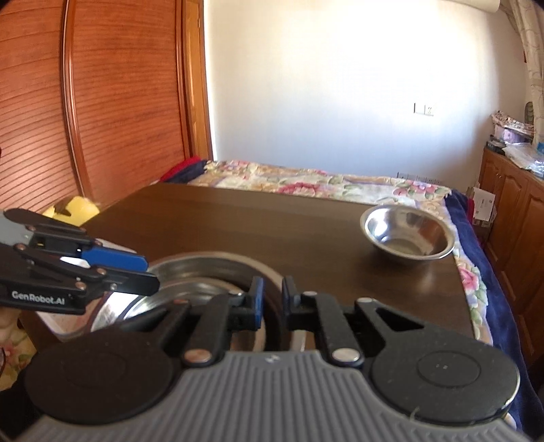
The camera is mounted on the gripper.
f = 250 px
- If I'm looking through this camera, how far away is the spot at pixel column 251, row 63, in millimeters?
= 1784
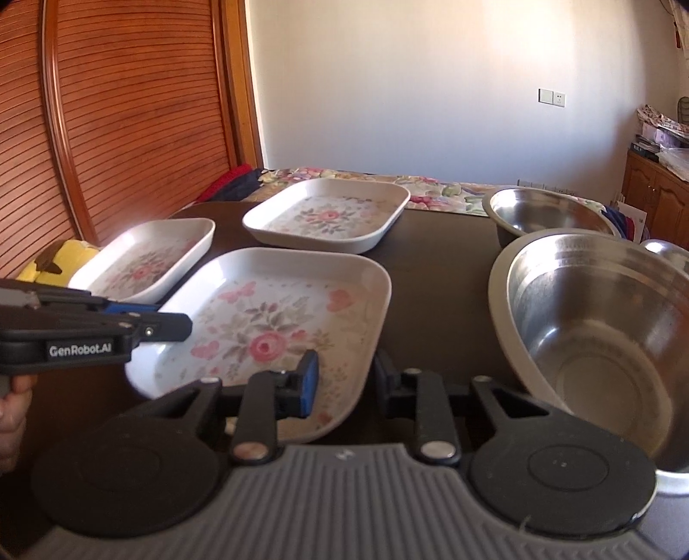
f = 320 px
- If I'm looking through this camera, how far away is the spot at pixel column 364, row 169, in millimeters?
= 1900
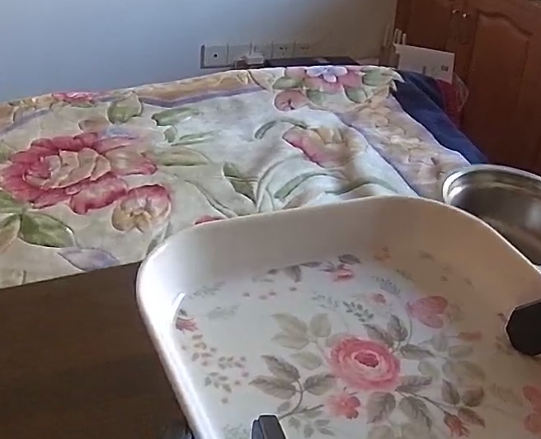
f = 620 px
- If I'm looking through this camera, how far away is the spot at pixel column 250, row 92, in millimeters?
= 1248
